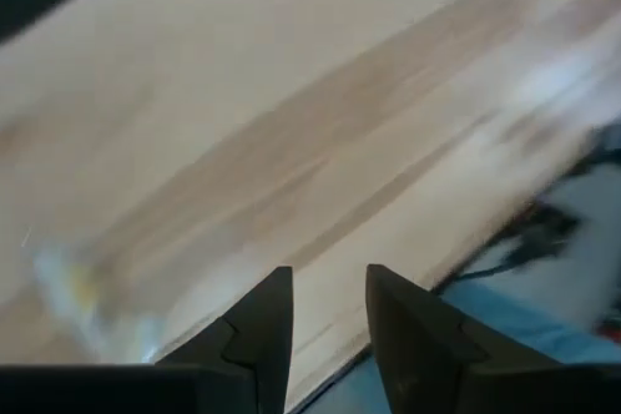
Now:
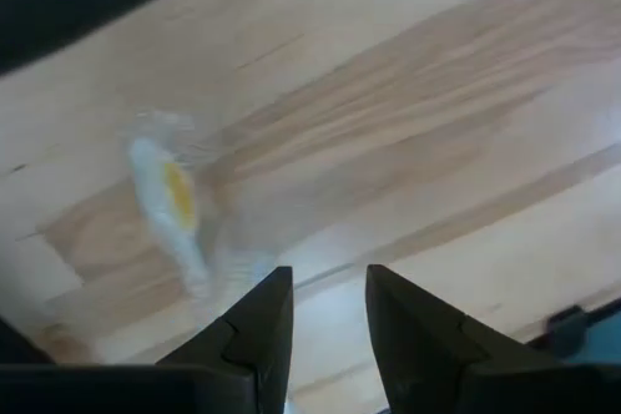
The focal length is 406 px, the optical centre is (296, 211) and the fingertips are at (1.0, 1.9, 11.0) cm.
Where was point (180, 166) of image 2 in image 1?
[79, 264]
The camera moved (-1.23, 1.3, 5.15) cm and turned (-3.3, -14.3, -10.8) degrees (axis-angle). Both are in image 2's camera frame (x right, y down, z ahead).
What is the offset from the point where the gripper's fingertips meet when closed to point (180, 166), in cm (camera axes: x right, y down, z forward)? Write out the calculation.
Match in image 1: (79, 264)
Lens distortion: small
With the camera's turn undone = (79, 264) rotated by (3.3, 14.3, 10.8) degrees = (193, 208)
Parallax in y = 208 − 166 = 42 px
Pixels from centre = 208 − 211 = -3 px
Depth = (focal length × move down − pixels from centre × move ahead) ÷ parallax = (406 × 1.3 − (-3) × 5.15) ÷ 42 = (527.8 − (-15.45)) ÷ 42 = 543.25 ÷ 42 = 12.9 cm
Right of the camera = (x − centre x) × depth ÷ focal length = (180 − 296) × 12.9 ÷ 406 = -3.7 cm
Down from the camera = (y − centre y) × depth ÷ focal length = (166 − 211) × 12.9 ÷ 406 = -1.4 cm
From the fingertips = (right, down, depth) − fingertips = (-3.7, -1.4, 12.9) − (1.0, 1.9, 11.0) = (-4.7, -3.3, 1.9) cm
If I closed now, would that point be between the fingertips? no
